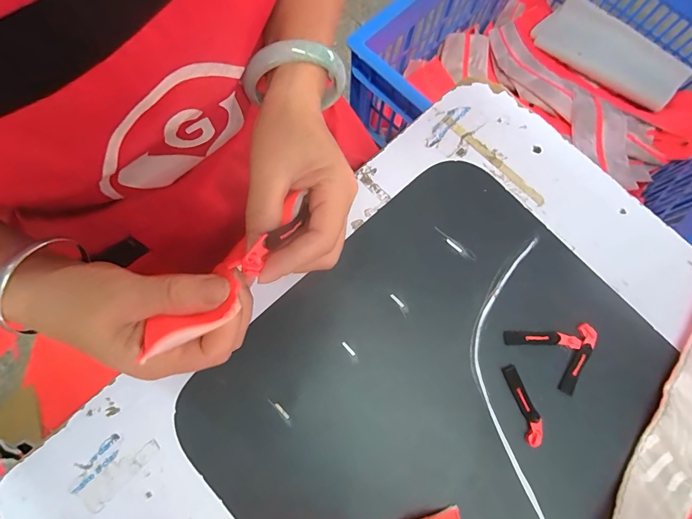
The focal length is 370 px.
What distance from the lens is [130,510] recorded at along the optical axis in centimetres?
29.6

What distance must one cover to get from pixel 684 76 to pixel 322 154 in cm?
110.6

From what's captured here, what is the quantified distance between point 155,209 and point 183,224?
26 millimetres

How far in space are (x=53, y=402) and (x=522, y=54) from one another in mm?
1470

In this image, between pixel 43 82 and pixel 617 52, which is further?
pixel 617 52

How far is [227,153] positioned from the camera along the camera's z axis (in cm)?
32.5

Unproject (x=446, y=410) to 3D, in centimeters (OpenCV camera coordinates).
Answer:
(8.9, 13.3, 32.6)

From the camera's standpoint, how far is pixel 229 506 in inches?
11.88

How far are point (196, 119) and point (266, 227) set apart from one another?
89mm

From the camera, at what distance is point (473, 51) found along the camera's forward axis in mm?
851

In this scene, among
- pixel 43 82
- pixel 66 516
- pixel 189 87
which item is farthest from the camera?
pixel 66 516

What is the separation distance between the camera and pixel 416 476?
12.29 inches

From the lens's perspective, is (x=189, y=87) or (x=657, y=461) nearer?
(x=189, y=87)

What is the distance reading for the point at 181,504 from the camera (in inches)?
11.80

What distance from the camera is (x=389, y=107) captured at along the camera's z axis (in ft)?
2.108

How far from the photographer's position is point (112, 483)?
0.300m

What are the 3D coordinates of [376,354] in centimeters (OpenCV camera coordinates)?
(2.8, 8.7, 33.5)

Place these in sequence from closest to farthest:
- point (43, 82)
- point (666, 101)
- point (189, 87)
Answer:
point (43, 82) < point (189, 87) < point (666, 101)

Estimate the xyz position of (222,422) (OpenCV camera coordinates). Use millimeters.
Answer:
(-106, 140, 317)

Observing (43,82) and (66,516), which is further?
(66,516)

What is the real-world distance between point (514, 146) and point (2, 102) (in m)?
0.396

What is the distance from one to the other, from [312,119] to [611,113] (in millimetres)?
963

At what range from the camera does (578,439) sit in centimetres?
32.3
